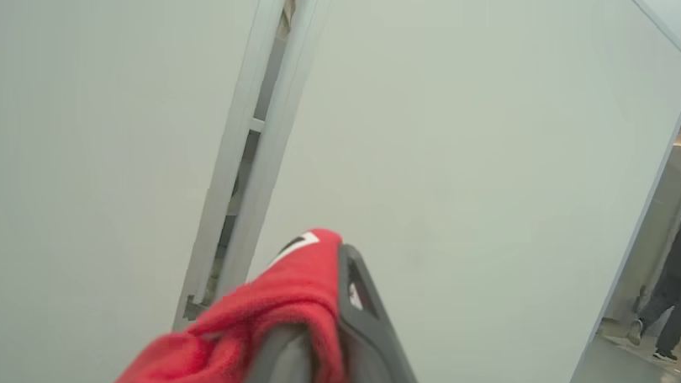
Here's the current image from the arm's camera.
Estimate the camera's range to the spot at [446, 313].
757 millimetres from the camera.
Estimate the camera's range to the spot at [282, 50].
527 millimetres from the camera.
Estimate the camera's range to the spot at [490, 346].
838 millimetres from the camera.
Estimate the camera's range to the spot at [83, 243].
450 millimetres from the camera.
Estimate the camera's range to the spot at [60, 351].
452 millimetres from the camera.
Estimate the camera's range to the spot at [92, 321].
467 millimetres from the camera.
